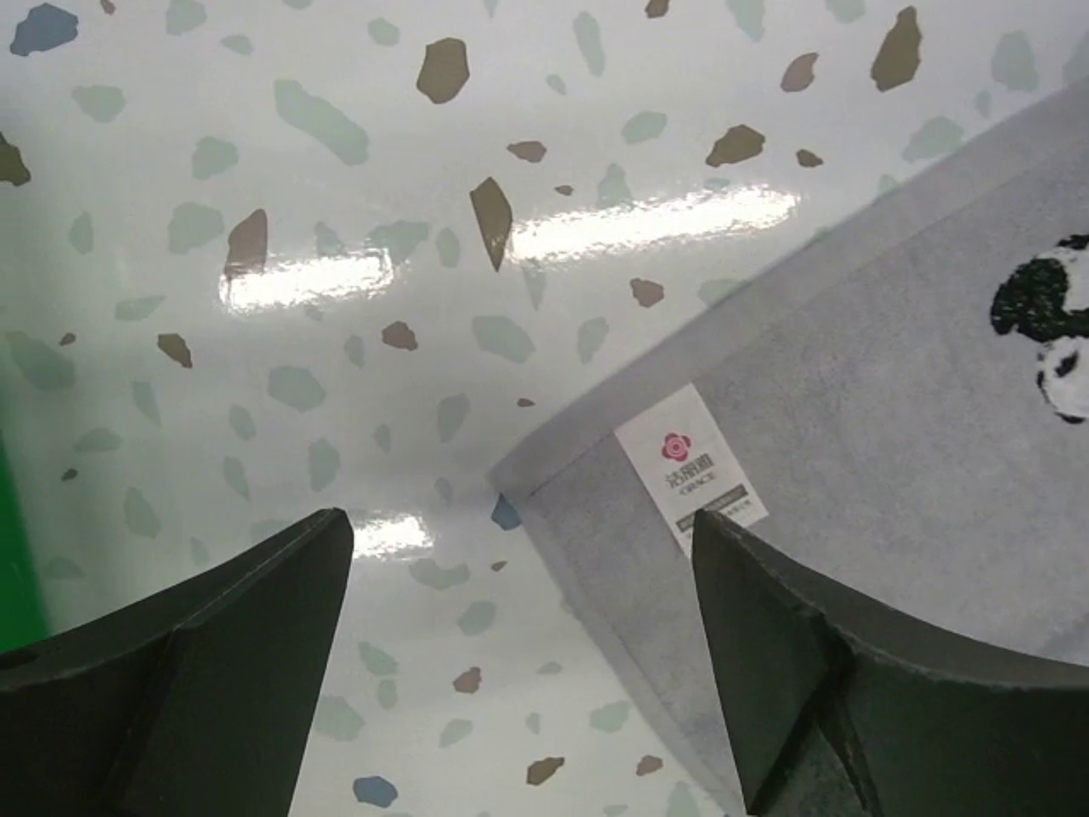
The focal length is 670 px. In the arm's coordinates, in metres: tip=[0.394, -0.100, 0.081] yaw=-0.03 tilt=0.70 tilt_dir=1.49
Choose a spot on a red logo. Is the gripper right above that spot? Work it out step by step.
Red logo: pixel (674, 450)
Spot straight below the gripper: (517, 459)
Gap right in the image ≈ 0.052 m
Gap up in the image ≈ 0.003 m
Image right, in the arm's axes = (cos(yaw), sin(yaw)) = (cos(-0.03), sin(-0.03)) = (1.000, -0.030)
Image up, in the arm's axes = (-sin(yaw), cos(yaw)) = (0.030, 1.000)
Move = gap right · image right + gap up · image up = 0.052 · (1.000, -0.030) + 0.003 · (0.030, 1.000) = (0.052, 0.001) m
Target = tip + move = (0.394, -0.100) + (0.052, 0.001) = (0.446, -0.099) m
Length of the move = √(0.052² + 0.001²) = 0.052 m
Lined up (within 0.02 m)? 0.052 ≥ 0.02, so no
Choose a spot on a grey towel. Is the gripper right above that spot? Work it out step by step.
Grey towel: pixel (894, 382)
Spot straight below the gripper: (517, 459)
Gap right in the image ≈ 0.127 m
Gap up in the image ≈ 0.025 m
Image right, in the arm's axes = (cos(yaw), sin(yaw)) = (cos(-0.03), sin(-0.03)) = (1.000, -0.030)
Image up, in the arm's axes = (-sin(yaw), cos(yaw)) = (0.030, 1.000)
Move = gap right · image right + gap up · image up = 0.127 · (1.000, -0.030) + 0.025 · (0.030, 1.000) = (0.128, 0.021) m
Target = tip + move = (0.394, -0.100) + (0.128, 0.021) = (0.522, -0.079) m
Length of the move = √(0.128² + 0.021²) = 0.130 m
Lined up (within 0.02 m)? 0.130 ≥ 0.02, so no
